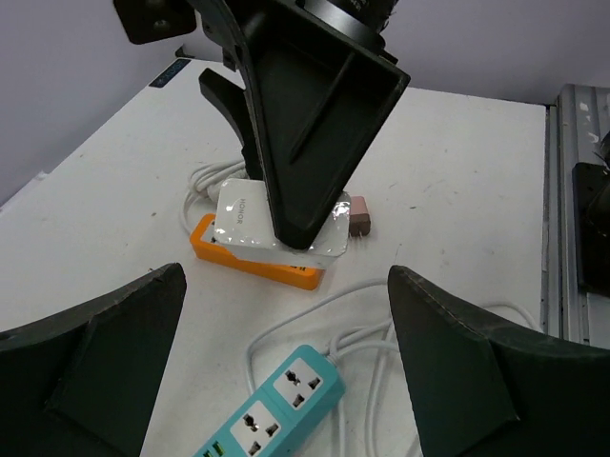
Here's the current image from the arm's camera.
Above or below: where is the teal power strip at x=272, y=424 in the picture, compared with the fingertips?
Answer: Below.
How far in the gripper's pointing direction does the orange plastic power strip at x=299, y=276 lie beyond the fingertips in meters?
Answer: Around 0.139 m.
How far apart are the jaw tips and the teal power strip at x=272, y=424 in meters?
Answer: Around 0.208 m.
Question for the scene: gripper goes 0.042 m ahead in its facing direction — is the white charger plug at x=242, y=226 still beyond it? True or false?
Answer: False.
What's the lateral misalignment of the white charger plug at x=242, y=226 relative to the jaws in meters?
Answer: 0.017 m to the left.
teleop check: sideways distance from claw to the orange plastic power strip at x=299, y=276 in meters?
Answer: 0.006 m to the right.
